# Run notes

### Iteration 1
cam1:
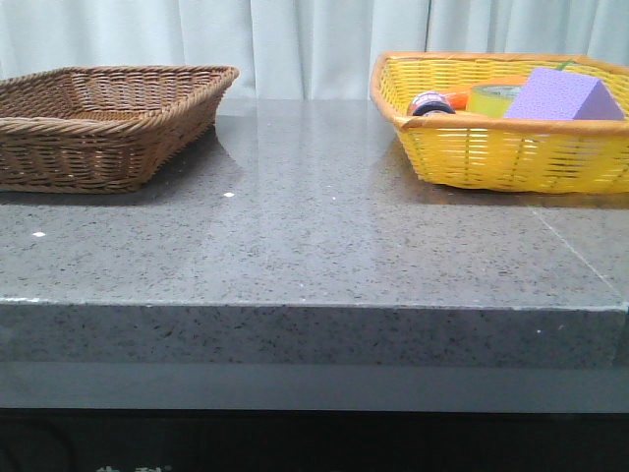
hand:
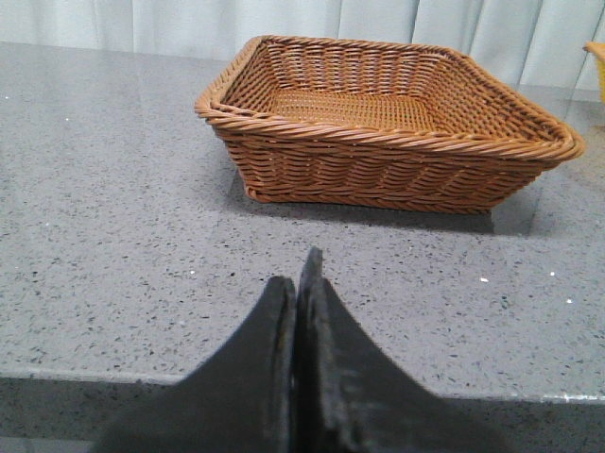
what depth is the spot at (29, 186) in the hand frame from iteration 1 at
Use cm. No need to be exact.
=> It's 31 centimetres away.

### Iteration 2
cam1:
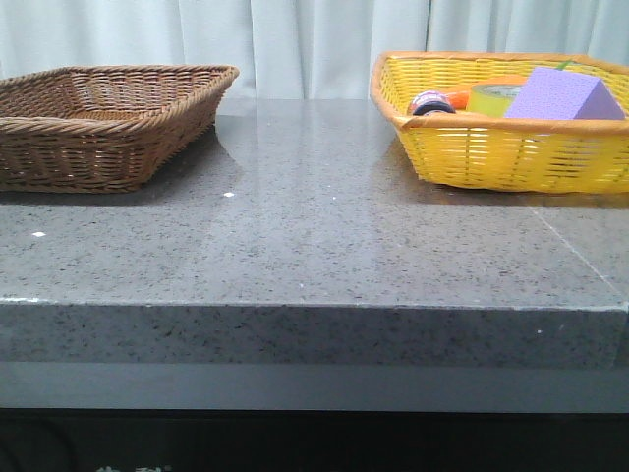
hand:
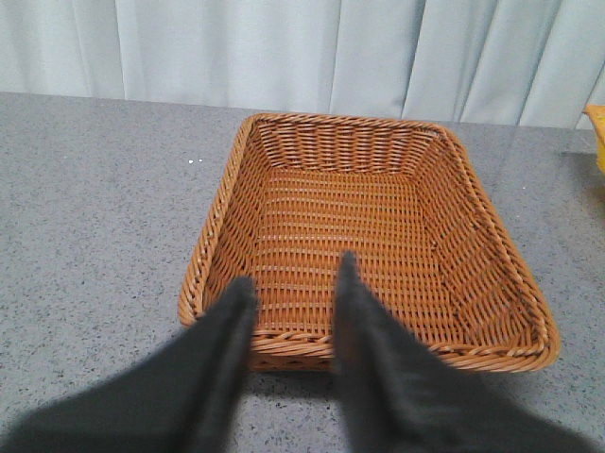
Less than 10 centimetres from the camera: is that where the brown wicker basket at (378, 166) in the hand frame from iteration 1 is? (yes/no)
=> no
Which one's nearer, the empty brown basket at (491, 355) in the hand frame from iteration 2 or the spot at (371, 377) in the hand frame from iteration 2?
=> The spot at (371, 377) in the hand frame from iteration 2 is the nearer one.
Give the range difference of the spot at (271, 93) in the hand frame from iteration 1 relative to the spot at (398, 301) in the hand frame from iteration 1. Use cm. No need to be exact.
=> I'd say 28 centimetres.
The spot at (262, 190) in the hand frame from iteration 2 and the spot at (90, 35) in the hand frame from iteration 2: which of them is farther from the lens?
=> It's the spot at (90, 35) in the hand frame from iteration 2.
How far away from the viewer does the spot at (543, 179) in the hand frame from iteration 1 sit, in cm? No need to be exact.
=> Looks like 40 centimetres.
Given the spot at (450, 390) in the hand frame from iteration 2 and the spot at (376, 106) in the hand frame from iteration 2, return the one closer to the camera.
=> The spot at (450, 390) in the hand frame from iteration 2.
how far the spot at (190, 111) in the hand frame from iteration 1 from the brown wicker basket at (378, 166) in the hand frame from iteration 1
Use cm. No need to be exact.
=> Around 27 centimetres, point to point.
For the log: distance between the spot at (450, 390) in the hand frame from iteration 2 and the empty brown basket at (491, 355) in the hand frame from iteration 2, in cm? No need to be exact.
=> 23 centimetres
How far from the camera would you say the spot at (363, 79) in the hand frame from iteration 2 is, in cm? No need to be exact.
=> I'd say 70 centimetres.
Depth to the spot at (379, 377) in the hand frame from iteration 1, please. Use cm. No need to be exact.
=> Approximately 7 centimetres.
